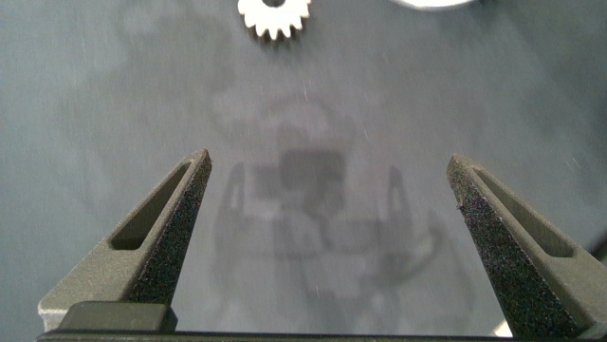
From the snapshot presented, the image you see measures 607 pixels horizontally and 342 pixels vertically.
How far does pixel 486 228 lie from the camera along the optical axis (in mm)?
97

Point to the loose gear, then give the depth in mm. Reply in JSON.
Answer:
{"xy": [275, 15], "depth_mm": 178}

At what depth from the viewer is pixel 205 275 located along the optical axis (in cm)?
20.6

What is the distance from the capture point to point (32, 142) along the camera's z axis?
0.637ft

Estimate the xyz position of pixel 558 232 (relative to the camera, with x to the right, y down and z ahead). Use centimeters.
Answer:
(7.1, 1.7, 8.5)

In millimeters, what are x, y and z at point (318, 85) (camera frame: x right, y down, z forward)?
(10, -57, 207)

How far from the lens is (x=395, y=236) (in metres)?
0.215

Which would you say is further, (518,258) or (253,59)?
(253,59)

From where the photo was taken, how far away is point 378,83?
0.688 feet

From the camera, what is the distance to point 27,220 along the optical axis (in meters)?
0.196

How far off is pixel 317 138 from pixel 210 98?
75 mm

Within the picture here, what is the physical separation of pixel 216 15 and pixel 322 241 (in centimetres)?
16.5

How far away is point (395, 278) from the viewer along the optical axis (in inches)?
8.49

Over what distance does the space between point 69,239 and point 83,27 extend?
0.448ft

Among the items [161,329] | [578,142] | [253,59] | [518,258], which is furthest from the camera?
[578,142]

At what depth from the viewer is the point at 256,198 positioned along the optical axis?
0.207m

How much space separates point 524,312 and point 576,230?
205 mm

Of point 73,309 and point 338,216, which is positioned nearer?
point 73,309
